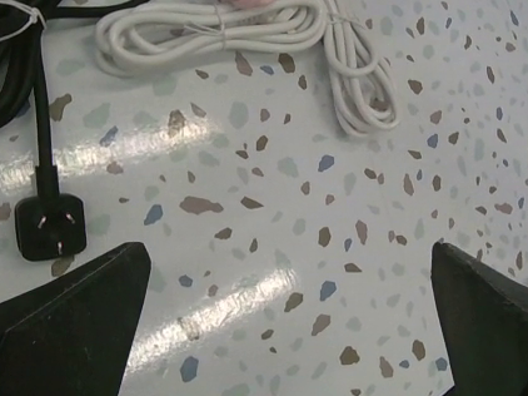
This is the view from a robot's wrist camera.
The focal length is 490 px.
Which way, right or left, should the black plug be shifted to be centred horizontally in the image?
right
Would advancing the gripper 10 centimeters along its pointing direction carry the fingertips beyond the point level with the black plug? Answer yes or no.
Yes.
